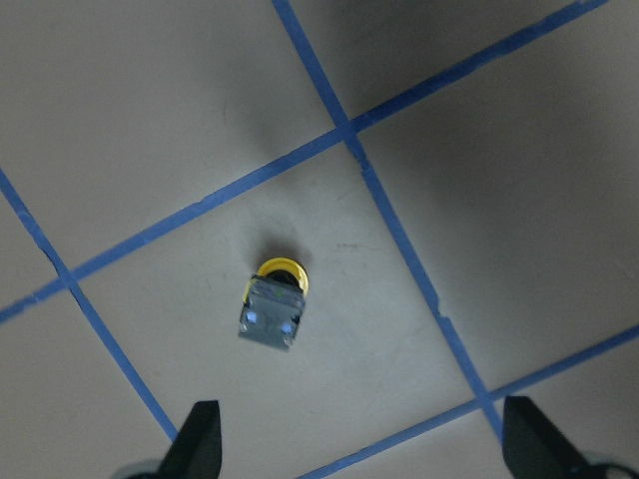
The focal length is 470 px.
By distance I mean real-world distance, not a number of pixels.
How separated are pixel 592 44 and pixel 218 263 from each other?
0.290 m

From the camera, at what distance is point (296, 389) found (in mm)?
370

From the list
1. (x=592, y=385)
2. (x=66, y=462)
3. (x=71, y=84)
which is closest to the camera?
(x=71, y=84)

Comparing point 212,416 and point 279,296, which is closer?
point 212,416

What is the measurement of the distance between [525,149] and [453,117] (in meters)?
0.053

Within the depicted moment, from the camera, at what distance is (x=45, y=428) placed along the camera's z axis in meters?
0.390

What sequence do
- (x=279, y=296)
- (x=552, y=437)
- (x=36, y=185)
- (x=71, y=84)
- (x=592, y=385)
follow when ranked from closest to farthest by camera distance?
1. (x=552, y=437)
2. (x=279, y=296)
3. (x=71, y=84)
4. (x=36, y=185)
5. (x=592, y=385)

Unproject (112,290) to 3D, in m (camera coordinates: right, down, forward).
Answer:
(-0.163, 0.039, 0.353)

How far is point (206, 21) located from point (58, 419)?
1.102 ft

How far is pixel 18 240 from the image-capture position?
0.344m

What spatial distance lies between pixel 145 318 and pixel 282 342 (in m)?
0.130

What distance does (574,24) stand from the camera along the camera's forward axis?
291 mm

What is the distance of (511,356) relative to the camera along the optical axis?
35.4cm

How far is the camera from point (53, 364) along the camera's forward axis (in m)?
0.372

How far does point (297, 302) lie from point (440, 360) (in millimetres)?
137

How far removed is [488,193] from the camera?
12.70 inches

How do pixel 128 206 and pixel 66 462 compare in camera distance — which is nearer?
pixel 128 206

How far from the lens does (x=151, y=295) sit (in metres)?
0.353

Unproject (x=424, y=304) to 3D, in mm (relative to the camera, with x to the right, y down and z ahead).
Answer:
(72, 49, 346)

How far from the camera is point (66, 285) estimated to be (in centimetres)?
35.4

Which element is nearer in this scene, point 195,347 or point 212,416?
point 212,416

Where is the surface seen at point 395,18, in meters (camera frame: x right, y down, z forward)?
(0.043, -0.139, 0.294)

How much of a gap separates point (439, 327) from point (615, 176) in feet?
0.524
